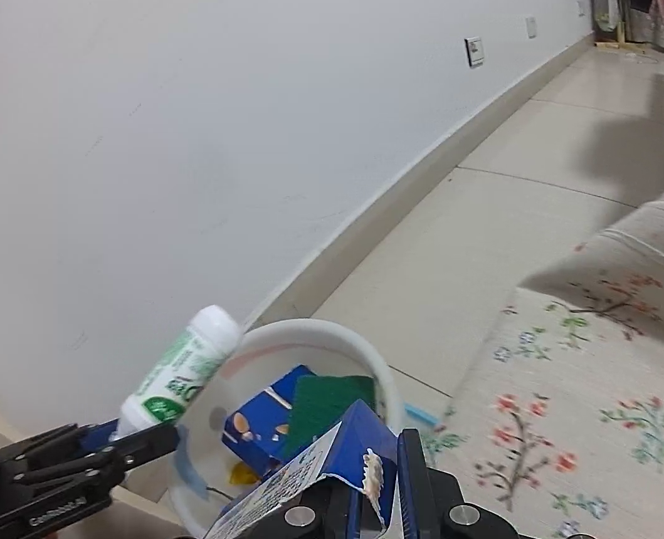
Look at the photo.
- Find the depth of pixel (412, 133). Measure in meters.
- 0.845 meters
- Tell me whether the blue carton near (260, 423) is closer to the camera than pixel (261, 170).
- yes
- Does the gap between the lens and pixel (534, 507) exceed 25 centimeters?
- no
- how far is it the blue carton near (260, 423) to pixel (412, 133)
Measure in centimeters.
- 75.7 centimeters
